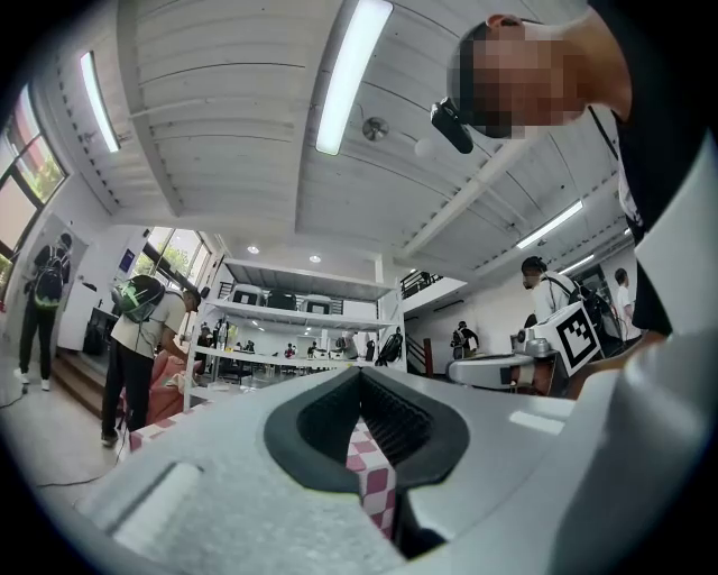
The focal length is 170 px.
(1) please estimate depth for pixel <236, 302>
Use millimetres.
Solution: Approximately 1499 mm.
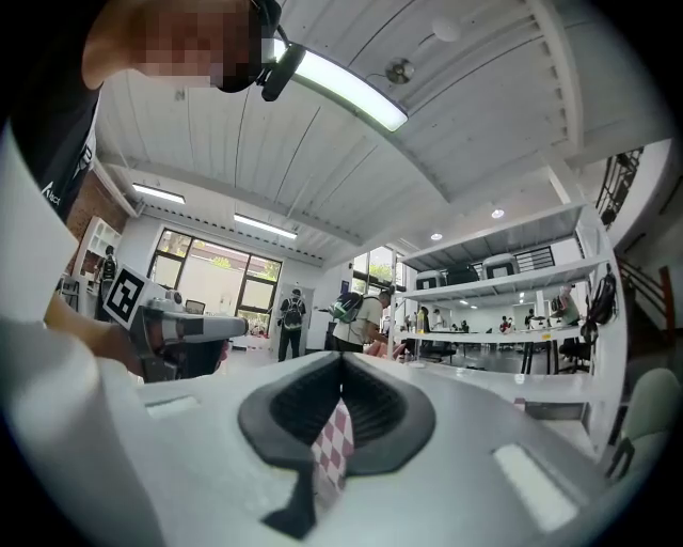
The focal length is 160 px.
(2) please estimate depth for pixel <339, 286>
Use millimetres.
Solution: Approximately 5556 mm.
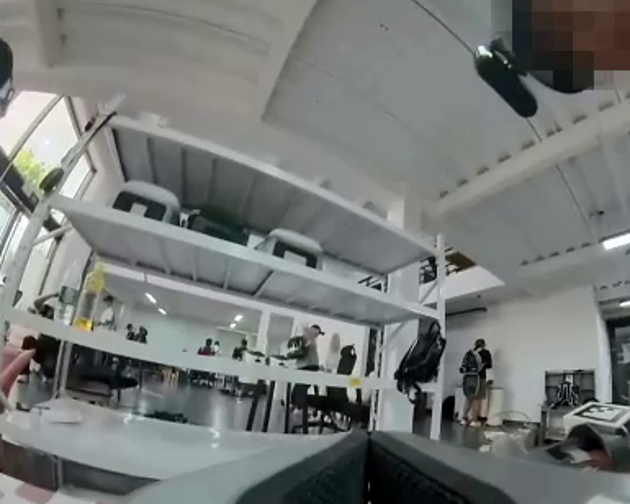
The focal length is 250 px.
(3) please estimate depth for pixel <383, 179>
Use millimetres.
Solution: Approximately 2425 mm.
